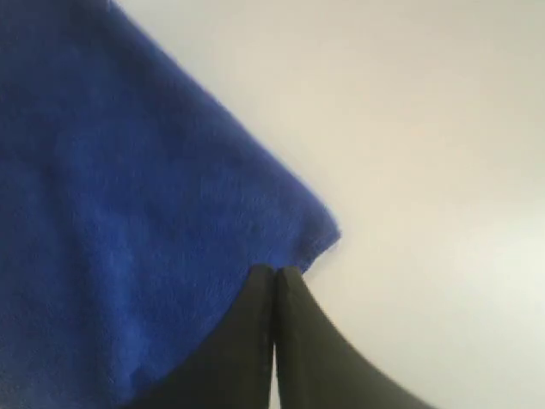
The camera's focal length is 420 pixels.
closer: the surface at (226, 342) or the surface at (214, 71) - The surface at (226, 342).
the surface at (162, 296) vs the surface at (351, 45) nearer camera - The surface at (162, 296).
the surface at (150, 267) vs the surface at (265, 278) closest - The surface at (265, 278).
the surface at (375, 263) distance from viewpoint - 23 cm.
